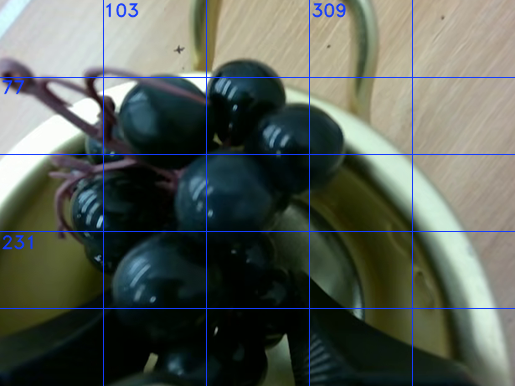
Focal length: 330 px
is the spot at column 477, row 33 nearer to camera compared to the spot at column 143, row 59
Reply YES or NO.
YES
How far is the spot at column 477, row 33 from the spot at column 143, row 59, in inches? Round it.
7
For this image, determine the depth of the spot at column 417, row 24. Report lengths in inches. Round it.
6
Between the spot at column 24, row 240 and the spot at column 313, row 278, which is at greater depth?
spot at column 313, row 278
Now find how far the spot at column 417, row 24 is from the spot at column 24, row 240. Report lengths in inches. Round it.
8
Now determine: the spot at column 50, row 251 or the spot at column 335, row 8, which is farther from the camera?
spot at column 335, row 8
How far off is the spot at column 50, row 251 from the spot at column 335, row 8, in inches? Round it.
7
